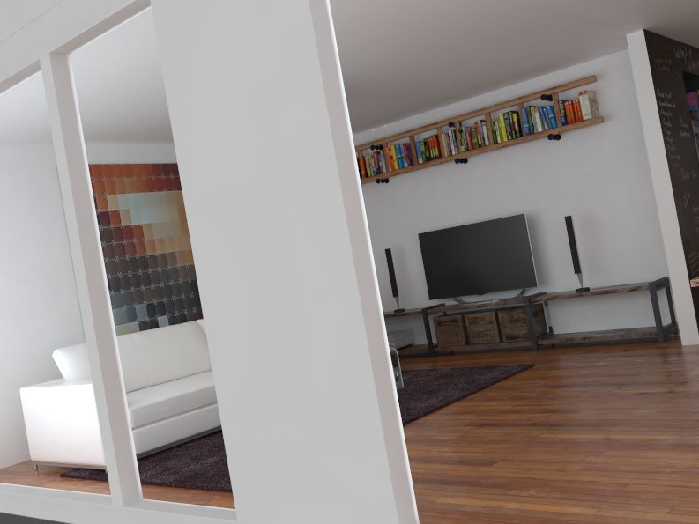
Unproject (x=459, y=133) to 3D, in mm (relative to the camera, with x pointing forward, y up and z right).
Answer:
(7716, 1270, 1086)

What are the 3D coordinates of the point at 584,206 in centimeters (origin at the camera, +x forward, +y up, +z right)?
(718, 51, 215)

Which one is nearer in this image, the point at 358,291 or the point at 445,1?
the point at 358,291

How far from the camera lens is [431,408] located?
5.31 m

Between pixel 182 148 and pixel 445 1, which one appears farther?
pixel 445 1

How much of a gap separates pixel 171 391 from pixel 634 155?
14.4 ft

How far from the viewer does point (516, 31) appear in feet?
18.2

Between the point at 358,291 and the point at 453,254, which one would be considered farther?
the point at 453,254

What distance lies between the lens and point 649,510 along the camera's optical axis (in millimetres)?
2896

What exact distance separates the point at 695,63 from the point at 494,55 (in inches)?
86.4

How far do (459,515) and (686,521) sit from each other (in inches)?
33.4

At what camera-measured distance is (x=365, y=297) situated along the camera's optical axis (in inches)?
100.0

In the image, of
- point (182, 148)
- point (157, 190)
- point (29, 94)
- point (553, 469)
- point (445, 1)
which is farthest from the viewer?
point (157, 190)

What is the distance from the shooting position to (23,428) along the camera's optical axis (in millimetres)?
6029

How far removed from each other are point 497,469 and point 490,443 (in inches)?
20.0

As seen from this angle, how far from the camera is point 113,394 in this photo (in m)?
3.55

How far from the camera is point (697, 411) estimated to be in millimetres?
4161

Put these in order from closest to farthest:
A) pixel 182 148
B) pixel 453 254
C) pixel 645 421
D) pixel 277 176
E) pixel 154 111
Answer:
pixel 277 176 → pixel 182 148 → pixel 645 421 → pixel 154 111 → pixel 453 254

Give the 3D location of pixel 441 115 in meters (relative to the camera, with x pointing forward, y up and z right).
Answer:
(8.03, 1.50, 0.94)

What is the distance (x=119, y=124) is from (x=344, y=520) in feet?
14.8

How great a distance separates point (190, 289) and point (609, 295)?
153 inches

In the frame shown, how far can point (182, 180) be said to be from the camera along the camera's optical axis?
3.02 metres

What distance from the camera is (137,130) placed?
6.61m
